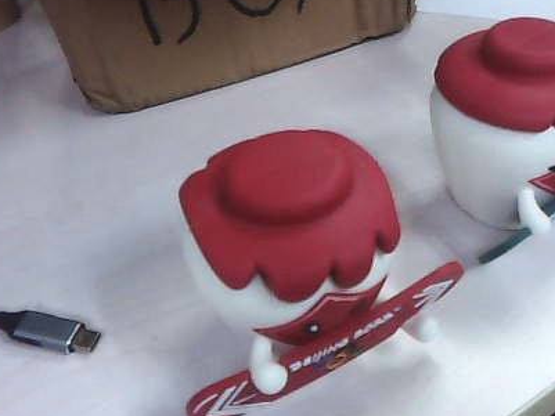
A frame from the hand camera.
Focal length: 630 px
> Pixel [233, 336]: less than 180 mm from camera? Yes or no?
No
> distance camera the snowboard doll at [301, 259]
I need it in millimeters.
164 mm
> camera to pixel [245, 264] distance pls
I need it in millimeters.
165 mm
